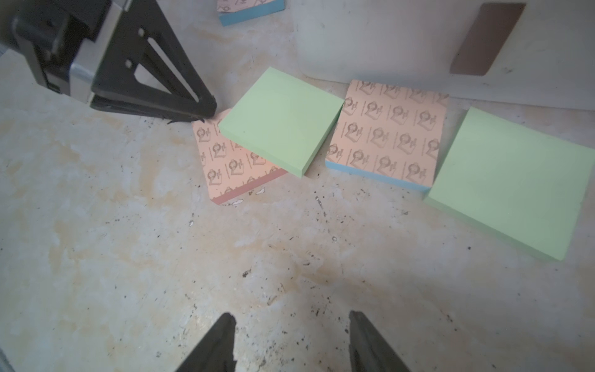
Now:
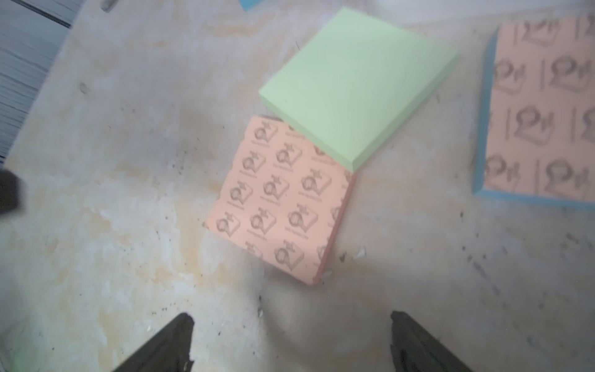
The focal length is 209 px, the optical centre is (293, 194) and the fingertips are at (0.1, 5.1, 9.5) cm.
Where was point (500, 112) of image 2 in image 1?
[342, 123]
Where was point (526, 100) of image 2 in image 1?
[354, 119]
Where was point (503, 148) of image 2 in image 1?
[338, 141]
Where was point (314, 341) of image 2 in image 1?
[222, 240]
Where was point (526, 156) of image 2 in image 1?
[347, 146]
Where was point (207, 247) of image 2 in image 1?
[161, 180]
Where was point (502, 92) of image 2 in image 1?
[345, 113]
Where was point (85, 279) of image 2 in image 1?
[45, 196]
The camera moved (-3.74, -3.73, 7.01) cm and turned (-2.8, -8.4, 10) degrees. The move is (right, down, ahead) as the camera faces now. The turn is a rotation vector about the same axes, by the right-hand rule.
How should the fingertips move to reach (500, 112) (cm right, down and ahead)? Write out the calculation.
Same point in image 1: (342, 123)
Lens distortion: small
Corrected for the turn = (342, 123) rotated by (2.8, 8.4, -10) degrees = (362, 97)
Parallax in x = 362 - 500 = -138 px
Pixels from centre = 362 - 293 = 69 px
Depth = (focal length · move right - pixels from centre · move ahead) / parallax = (209 · (-3.74) - 69 · 7.01) / (-138) = (-781.66 - 483.69) / (-138) = -1265.35 / (-138) = 9.2 cm
Right of the camera ≈ 9.2 cm
Down from the camera ≈ -3.4 cm
From the fingertips = (right, down, depth) - fingertips = (9.2, -3.4, 9.2) - (0.1, 5.1, 9.5) = (9.1, -8.5, -0.3) cm
Between the fingers? no
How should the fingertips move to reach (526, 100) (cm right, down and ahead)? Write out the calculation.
Same point in image 1: (354, 119)
Lens distortion: small
Corrected for the turn = (354, 119) rotated by (2.8, 8.4, -10) degrees = (374, 90)
Parallax in x = 374 - 526 = -152 px
Pixels from centre = 374 - 293 = 81 px
Depth = (focal length · move right - pixels from centre · move ahead) / parallax = (209 · (-3.74) - 81 · 7.01) / (-152) = (-781.66 - 567.81) / (-152) = -1349.47 / (-152) = 8.9 cm
Right of the camera ≈ 9.9 cm
Down from the camera ≈ -3.7 cm
From the fingertips = (right, down, depth) - fingertips = (9.9, -3.7, 8.9) - (0.1, 5.1, 9.5) = (9.8, -8.8, -0.6) cm
Between the fingers? no
